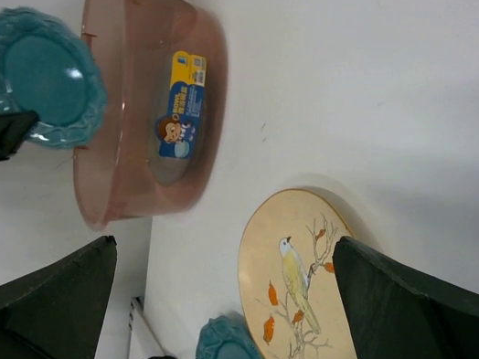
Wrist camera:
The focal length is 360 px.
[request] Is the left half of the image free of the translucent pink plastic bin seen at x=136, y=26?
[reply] no
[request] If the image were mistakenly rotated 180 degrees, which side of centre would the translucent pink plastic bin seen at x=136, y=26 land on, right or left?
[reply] right
